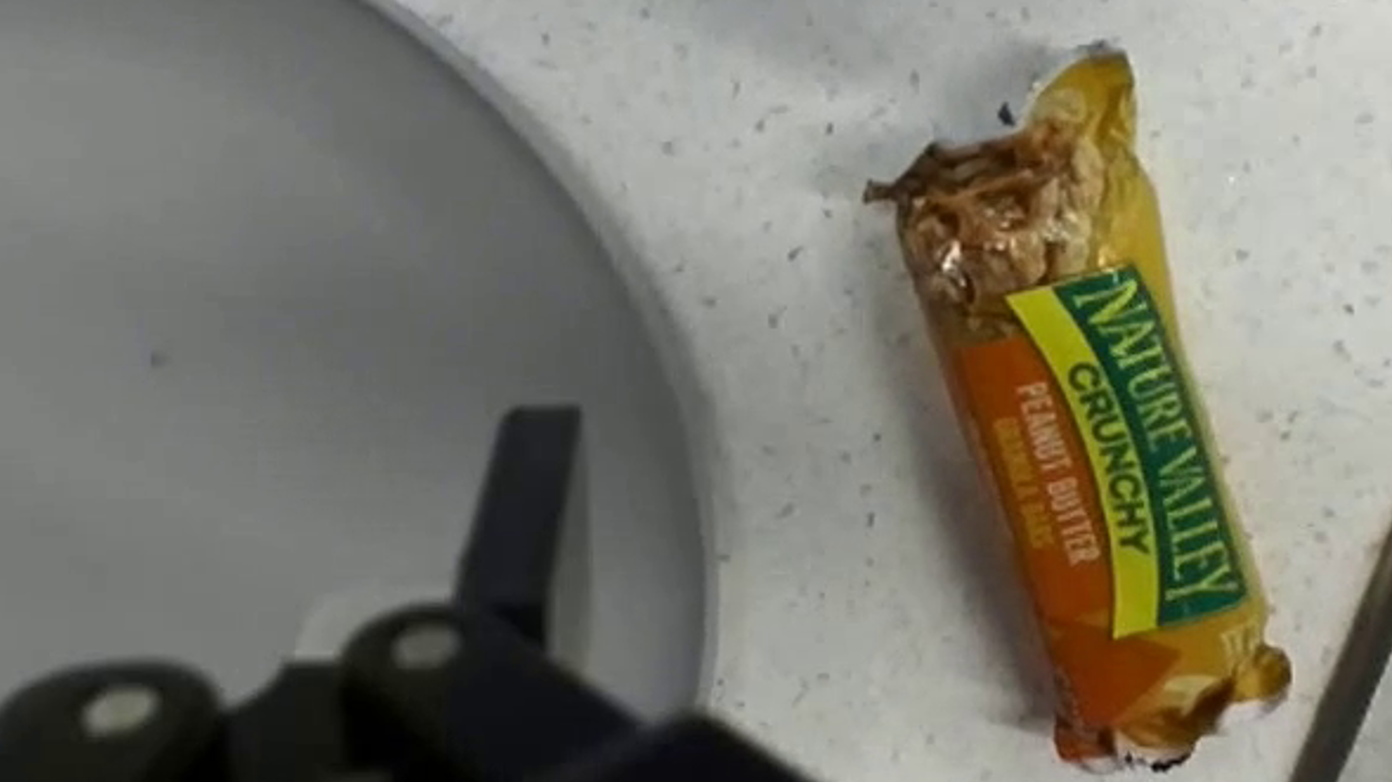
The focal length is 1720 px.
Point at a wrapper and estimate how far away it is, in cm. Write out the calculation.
Pixel: (1031, 223)
Edge pixels: (1000, 135), (1204, 730)
Span in the image = sqrt((1204 - 1000)^2 + (730 - 135)^2) = 629 px
True span: about 11.3 cm
Depth = focal length * true span / span in the image = 1720 * 11.3 / 629 = 30.9 cm
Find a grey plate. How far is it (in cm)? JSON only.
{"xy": [3, 270], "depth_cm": 33.3}
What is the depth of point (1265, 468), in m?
0.32
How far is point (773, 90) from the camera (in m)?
0.31
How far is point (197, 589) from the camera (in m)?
0.35
